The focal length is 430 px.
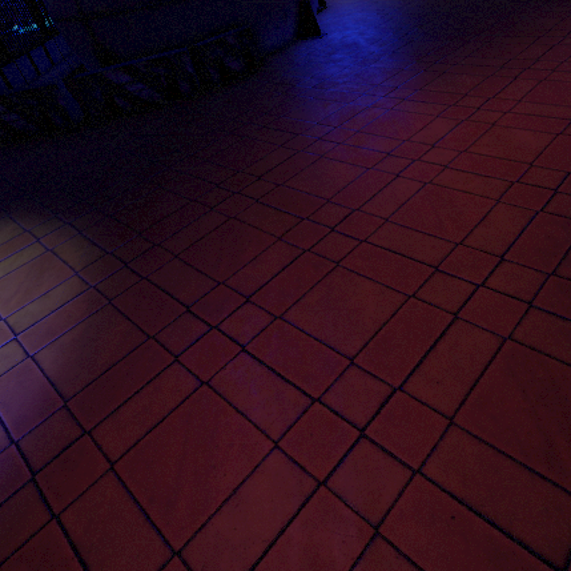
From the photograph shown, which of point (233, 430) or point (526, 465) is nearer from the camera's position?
point (526, 465)

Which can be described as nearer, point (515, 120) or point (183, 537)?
point (183, 537)

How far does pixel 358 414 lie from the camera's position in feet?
10.3

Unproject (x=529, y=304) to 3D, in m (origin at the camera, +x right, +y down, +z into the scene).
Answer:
(2.07, 0.16, 3.49)

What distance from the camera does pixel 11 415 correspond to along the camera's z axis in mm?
3881

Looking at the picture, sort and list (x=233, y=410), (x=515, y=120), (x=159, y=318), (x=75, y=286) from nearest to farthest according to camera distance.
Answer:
1. (x=233, y=410)
2. (x=159, y=318)
3. (x=75, y=286)
4. (x=515, y=120)

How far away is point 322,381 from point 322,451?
22.7 inches

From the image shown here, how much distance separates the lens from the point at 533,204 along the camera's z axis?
14.5 ft

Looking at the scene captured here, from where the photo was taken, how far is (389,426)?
3.01 m

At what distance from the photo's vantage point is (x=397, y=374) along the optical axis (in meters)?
3.29

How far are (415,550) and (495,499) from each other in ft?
1.87

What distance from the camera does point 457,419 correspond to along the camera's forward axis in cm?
293

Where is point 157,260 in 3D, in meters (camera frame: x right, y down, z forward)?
(-1.50, -0.31, 5.15)

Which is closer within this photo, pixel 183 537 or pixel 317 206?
pixel 183 537

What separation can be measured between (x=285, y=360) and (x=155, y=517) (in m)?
1.44

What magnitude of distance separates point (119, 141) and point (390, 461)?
7.89m

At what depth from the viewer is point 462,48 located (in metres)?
8.49

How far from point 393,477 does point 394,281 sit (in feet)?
6.05

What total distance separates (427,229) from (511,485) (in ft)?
8.75

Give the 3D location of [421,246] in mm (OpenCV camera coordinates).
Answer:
(1415, -402, 4311)

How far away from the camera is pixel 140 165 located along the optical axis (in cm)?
735

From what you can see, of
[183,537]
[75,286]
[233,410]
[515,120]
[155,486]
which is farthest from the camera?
[515,120]

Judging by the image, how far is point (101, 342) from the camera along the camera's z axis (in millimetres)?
4312
